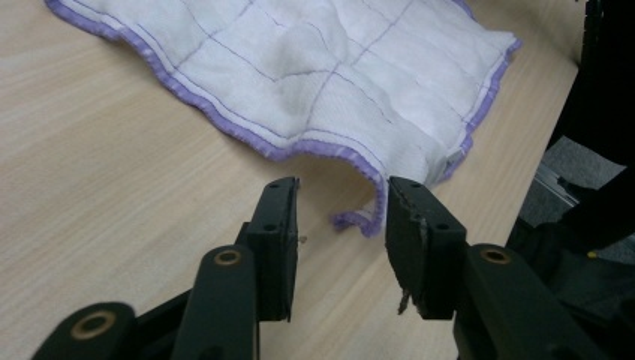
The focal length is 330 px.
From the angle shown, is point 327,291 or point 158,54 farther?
point 158,54

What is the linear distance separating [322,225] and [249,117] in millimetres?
67

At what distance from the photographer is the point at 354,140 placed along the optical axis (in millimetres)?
137

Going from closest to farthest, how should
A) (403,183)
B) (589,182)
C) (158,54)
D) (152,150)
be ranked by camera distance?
(403,183)
(152,150)
(158,54)
(589,182)

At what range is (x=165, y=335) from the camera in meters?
0.062

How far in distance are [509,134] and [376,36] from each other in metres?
0.114

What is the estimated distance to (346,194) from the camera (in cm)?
16.3

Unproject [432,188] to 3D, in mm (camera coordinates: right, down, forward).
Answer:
(63, 4, 178)

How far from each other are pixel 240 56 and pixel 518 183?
186 millimetres

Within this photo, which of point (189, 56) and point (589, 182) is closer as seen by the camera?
point (189, 56)

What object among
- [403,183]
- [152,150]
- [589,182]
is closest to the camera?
[403,183]

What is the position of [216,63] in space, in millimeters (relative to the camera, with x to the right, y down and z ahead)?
(-56, -65, 180)

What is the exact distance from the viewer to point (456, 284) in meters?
0.073

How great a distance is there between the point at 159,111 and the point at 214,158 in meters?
0.036

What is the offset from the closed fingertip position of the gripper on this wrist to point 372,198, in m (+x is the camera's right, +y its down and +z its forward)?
(0.018, 0.002, 0.052)

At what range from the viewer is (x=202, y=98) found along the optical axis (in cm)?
16.5

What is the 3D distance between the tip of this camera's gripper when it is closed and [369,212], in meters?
0.046

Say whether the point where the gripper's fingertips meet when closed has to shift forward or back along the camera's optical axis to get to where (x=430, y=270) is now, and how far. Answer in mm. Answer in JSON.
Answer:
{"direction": "back", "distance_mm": 40}

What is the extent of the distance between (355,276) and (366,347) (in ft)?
0.092

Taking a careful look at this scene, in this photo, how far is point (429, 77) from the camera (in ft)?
0.712

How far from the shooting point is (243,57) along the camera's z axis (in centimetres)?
18.8

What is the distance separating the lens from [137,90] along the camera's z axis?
158 millimetres

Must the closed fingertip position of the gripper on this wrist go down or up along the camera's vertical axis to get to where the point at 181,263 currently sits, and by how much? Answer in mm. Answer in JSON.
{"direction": "down", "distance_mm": 25}

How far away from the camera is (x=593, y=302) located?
24.4 centimetres

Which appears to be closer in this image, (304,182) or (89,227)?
(89,227)

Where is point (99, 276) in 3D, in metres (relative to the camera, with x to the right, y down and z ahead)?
(-0.078, 0.035, 0.116)
